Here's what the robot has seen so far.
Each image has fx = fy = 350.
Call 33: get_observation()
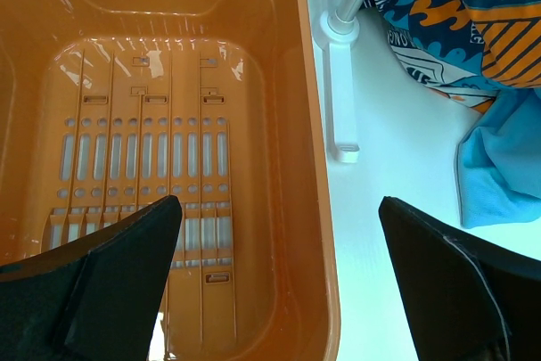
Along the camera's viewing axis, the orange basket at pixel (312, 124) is 25.0 cm out.
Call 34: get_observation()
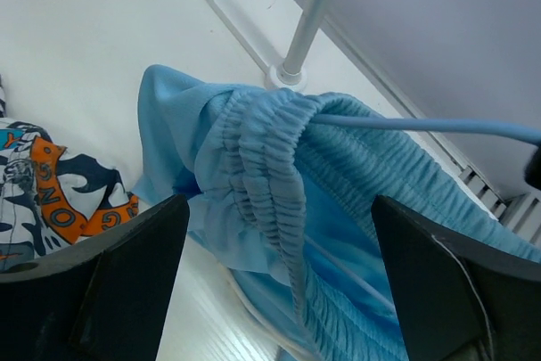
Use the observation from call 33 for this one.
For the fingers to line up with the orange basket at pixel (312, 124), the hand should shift 2.0 cm to the right.
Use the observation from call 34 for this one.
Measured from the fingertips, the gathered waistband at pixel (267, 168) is 2.3 cm away.
